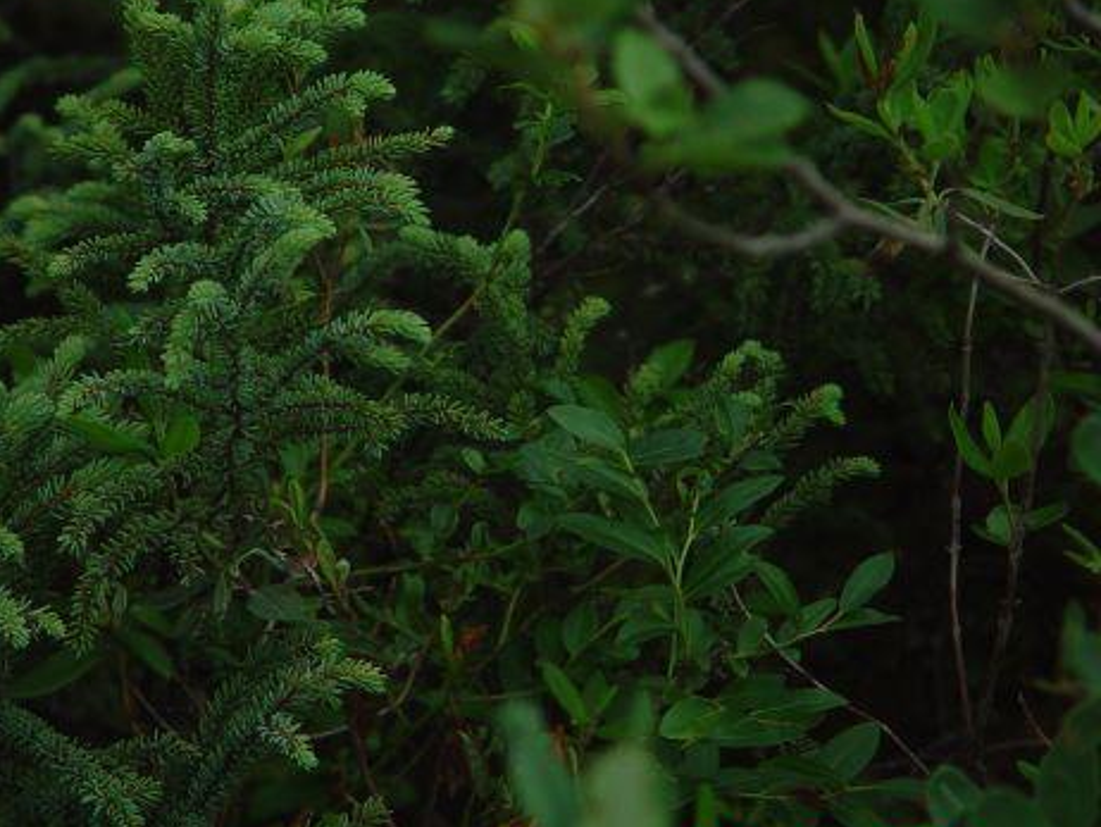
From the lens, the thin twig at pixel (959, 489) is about 1177 mm away.
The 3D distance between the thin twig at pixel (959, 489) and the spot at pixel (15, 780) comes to 499 mm.
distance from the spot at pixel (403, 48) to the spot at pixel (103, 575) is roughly 581 mm
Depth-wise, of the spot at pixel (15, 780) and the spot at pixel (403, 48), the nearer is the spot at pixel (15, 780).
